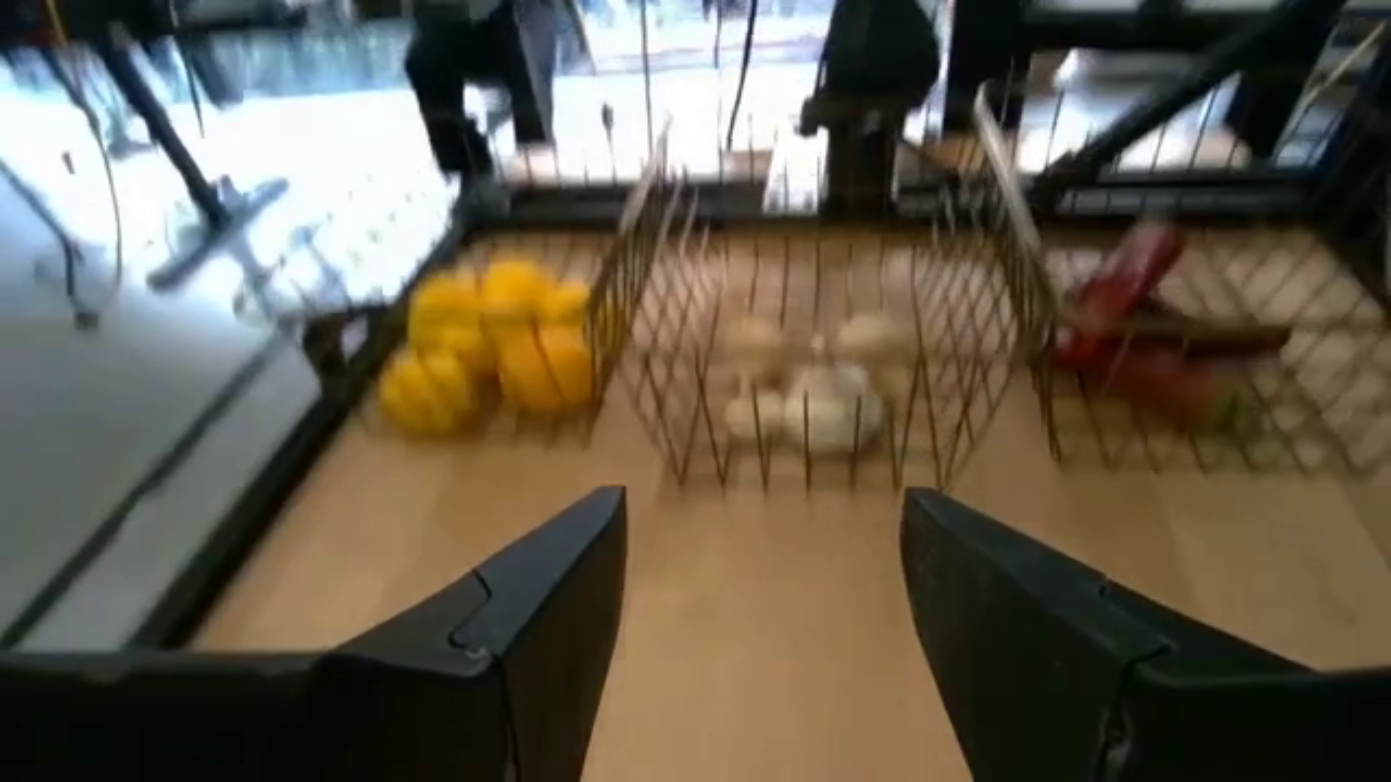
Question: the yellow lemon @ 544,357, width
Measure in cm.
Answer: 6.0 centimetres

Question: depth of the yellow lemon @ 544,357
Measure in cm.
Answer: 44.9 centimetres

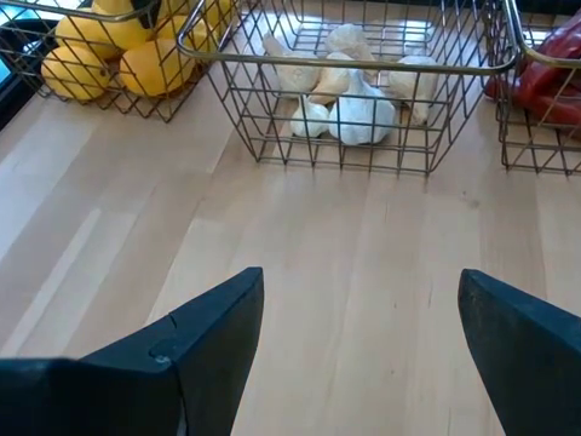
Question: the lemon @ 75,74, width
Measure in cm.
Answer: 6.1 centimetres

Question: depth of the garlic bulb @ 317,114
Measure in cm.
Answer: 35.5 centimetres

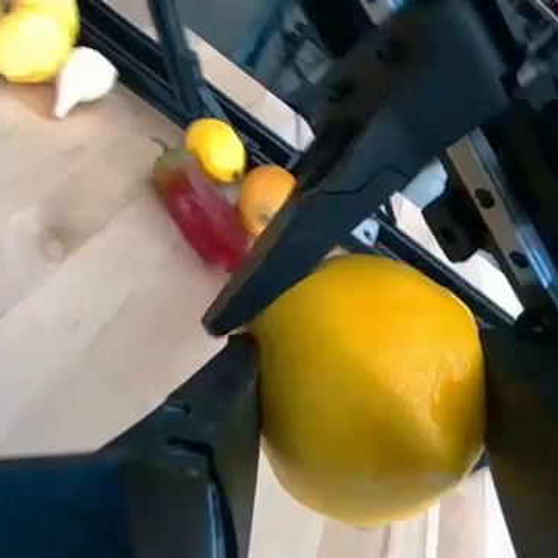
Question: depth of the yellow lemon @ 28,44
Measure in cm.
Answer: 38.5 centimetres

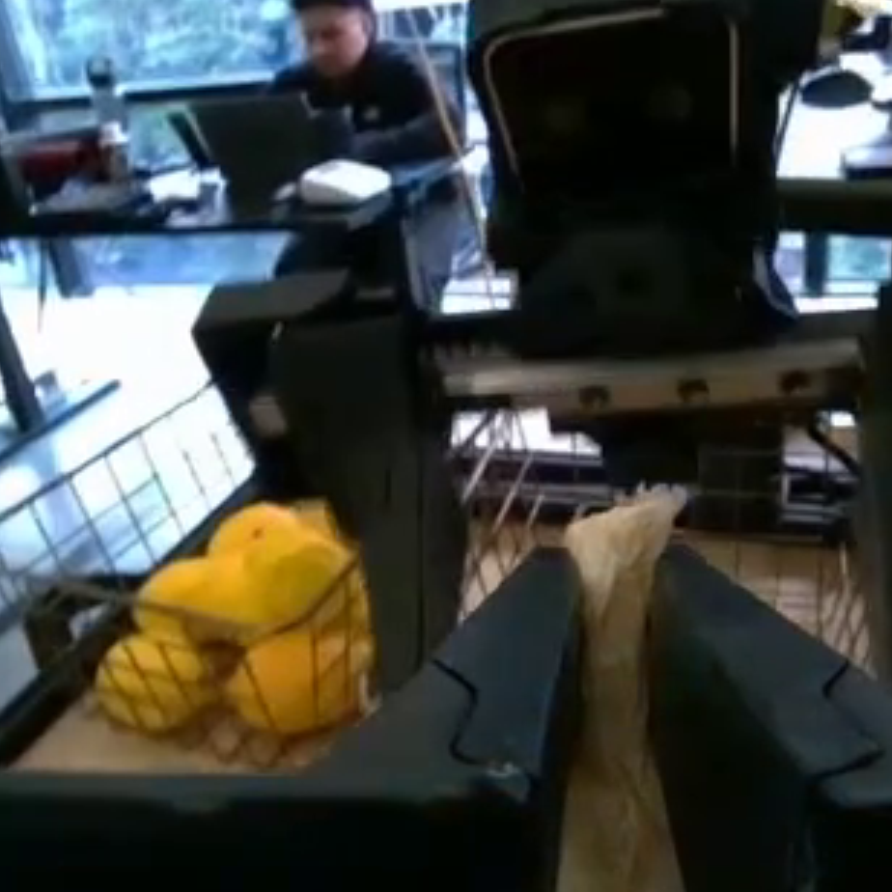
Question: depth of the lemon @ 157,690
Measure in cm.
Answer: 50.3 centimetres

